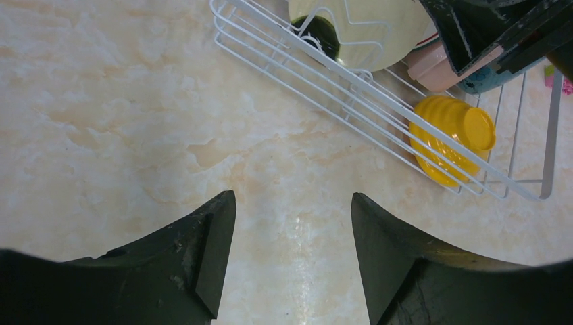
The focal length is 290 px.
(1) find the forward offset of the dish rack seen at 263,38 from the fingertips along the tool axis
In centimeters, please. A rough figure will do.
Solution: 26 cm
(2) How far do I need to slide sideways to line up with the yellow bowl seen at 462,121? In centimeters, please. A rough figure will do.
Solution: right 20 cm
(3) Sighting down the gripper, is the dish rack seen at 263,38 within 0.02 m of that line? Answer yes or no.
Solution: no
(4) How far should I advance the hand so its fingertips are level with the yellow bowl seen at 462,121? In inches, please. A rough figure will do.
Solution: 7 in
